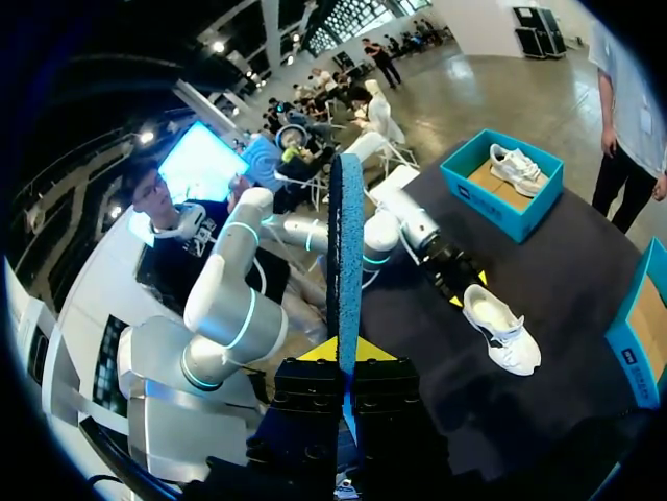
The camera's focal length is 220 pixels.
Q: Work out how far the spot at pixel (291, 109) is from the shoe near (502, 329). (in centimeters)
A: Measured in 3D, the distance from the spot at pixel (291, 109) to the shoe near (502, 329) is 358.1 cm.
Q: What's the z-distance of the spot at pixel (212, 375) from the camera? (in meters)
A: In camera coordinates, the spot at pixel (212, 375) has a depth of 0.351 m.
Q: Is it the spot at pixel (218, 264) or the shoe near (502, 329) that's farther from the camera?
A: As for the spot at pixel (218, 264) and the shoe near (502, 329), the farther away is the shoe near (502, 329).
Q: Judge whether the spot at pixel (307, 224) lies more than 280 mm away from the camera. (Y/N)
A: Y.
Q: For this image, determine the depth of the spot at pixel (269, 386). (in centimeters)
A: Measured from the camera, the spot at pixel (269, 386) is 185.5 cm away.
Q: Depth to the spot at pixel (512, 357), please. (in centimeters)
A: The spot at pixel (512, 357) sits 36.3 cm from the camera.
